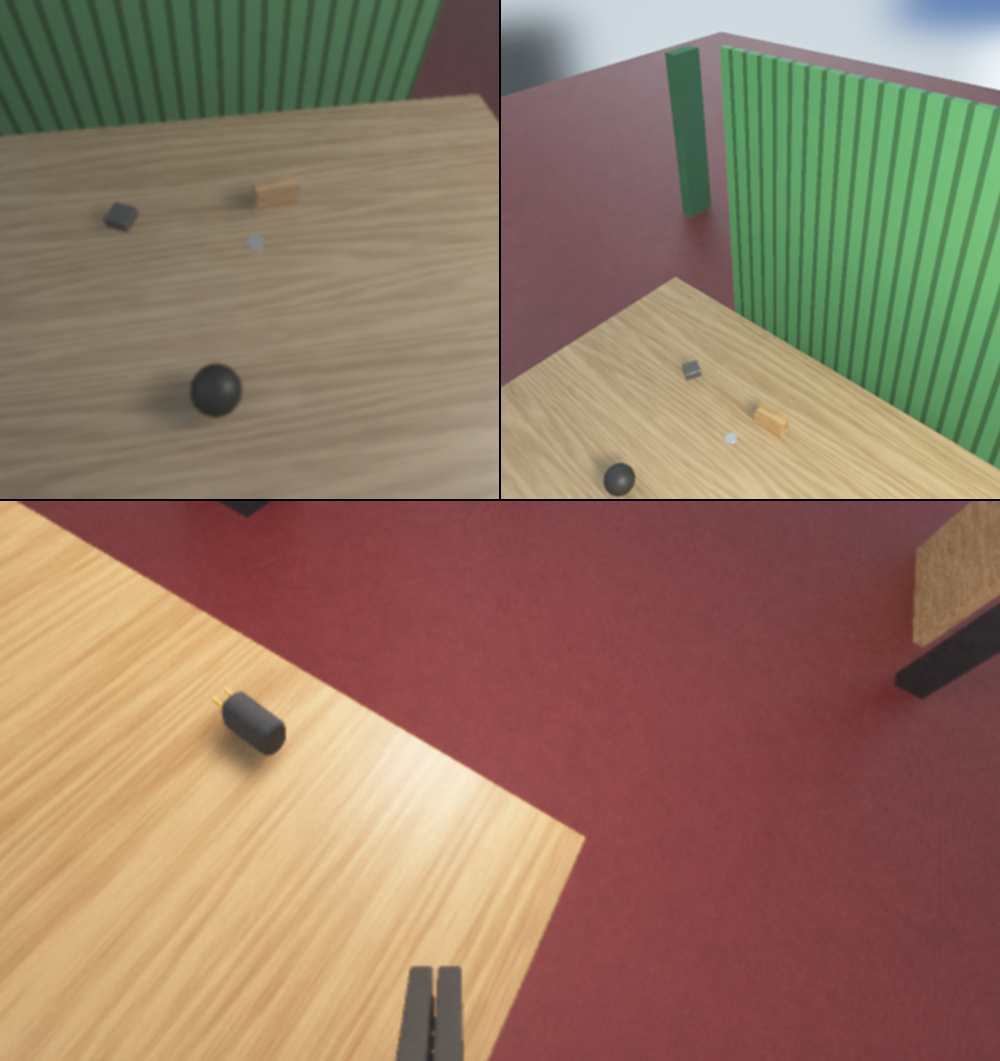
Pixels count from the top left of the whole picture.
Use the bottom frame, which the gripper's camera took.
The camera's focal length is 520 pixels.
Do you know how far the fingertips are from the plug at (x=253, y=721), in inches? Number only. 12.9
